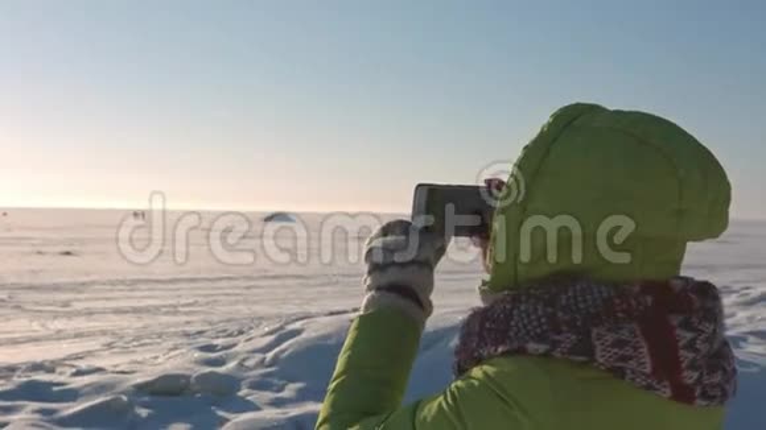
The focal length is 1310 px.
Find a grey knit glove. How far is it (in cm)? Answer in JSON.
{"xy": [402, 269], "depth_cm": 183.3}
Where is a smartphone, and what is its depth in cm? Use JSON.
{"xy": [453, 210], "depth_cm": 189.1}
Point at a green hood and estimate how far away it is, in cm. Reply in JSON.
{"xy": [606, 197], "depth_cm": 161.4}
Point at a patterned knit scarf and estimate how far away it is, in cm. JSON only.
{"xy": [614, 334], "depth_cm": 157.5}
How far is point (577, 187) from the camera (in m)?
1.623
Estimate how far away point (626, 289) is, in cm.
160.5
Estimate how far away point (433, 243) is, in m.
1.855
